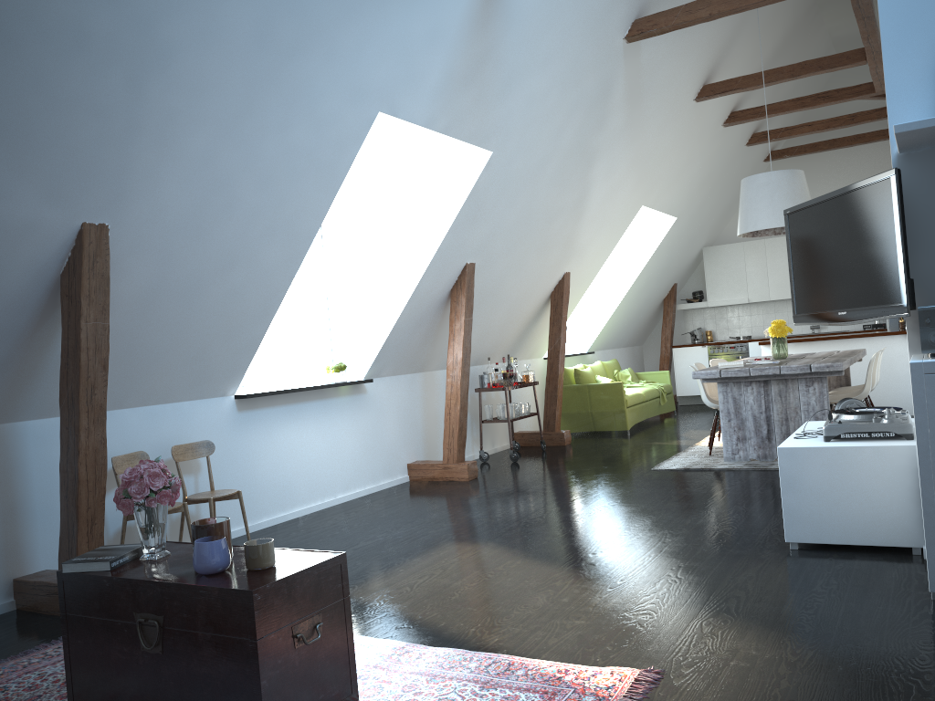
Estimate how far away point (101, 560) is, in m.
2.81
